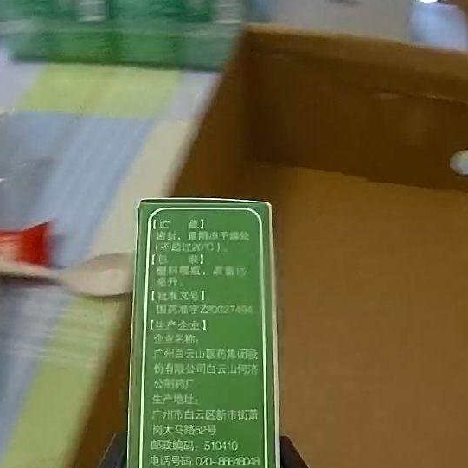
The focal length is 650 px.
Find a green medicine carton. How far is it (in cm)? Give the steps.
Location: (202, 389)
Edges: (129, 414), (278, 415)
Size in pixels = √((278 - 129)² + (415 - 414)²) = 149 px
Actual size ≈ 2.7 cm
Depth = focal length · actual size / size in pixels = 650 · 2.7 / 149 = 11.8 cm
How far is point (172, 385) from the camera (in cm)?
11.6
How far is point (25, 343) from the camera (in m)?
0.428
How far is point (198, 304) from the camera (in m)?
0.123
